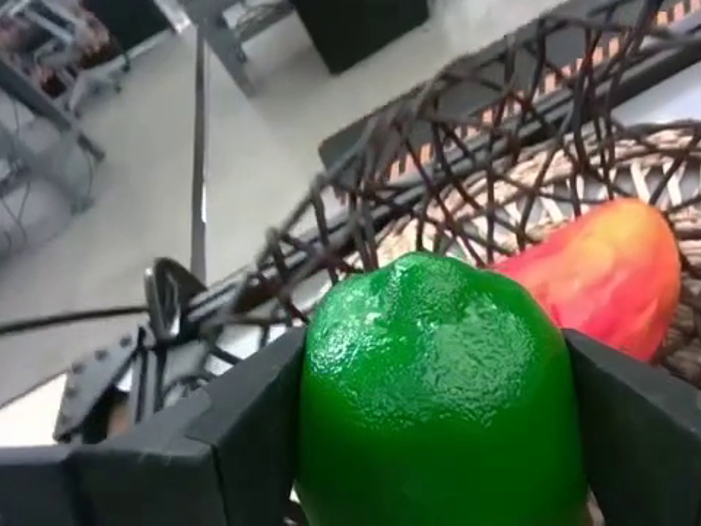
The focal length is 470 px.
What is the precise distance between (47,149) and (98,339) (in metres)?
1.412

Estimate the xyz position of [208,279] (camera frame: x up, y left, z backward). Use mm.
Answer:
(-62, 514, -1778)

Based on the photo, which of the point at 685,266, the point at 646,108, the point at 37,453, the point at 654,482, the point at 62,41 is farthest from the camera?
the point at 62,41

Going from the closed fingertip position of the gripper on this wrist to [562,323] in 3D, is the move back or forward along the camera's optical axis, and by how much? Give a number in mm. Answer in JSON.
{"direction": "forward", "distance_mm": 32}

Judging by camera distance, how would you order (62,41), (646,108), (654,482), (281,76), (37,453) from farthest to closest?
(62,41) → (281,76) → (646,108) → (654,482) → (37,453)

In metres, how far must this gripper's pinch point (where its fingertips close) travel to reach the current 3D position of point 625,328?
0.075

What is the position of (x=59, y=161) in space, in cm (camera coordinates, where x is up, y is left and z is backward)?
(55.2, 157.8, -270.9)

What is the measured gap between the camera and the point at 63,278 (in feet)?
7.338

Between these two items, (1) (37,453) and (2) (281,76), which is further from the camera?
(2) (281,76)

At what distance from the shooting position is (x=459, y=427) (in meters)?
0.074

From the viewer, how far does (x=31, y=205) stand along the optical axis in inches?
112.74

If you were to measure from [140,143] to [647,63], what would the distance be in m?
3.008

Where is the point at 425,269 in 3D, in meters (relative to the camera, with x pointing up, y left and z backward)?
(-0.001, -0.014, -0.089)

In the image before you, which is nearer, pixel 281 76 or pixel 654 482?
pixel 654 482

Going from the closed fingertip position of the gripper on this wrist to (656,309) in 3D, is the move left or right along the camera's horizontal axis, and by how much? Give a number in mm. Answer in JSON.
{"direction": "right", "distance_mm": 81}

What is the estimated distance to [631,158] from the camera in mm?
245

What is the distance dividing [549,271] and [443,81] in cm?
8.0

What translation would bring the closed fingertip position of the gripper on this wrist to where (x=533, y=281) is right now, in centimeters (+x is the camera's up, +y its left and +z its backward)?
(1.4, -4.1, -4.3)

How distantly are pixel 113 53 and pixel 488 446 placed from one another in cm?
445.8

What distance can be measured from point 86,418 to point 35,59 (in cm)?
405.0

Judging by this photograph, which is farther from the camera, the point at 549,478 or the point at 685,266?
the point at 685,266

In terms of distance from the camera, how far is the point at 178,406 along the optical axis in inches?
2.76

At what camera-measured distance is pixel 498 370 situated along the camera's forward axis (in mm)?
77

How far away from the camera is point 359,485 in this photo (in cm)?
7.8

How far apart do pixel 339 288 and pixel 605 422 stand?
0.057m

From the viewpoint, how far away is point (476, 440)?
0.242ft

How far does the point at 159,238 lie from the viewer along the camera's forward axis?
2084 mm
